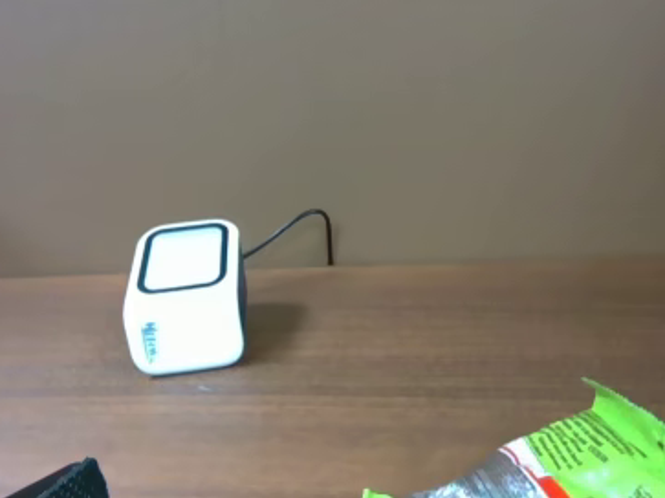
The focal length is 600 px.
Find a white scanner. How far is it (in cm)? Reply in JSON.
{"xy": [187, 279], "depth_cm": 47.6}
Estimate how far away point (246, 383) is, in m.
0.457
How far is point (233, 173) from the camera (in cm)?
61.1
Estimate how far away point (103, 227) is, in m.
0.654
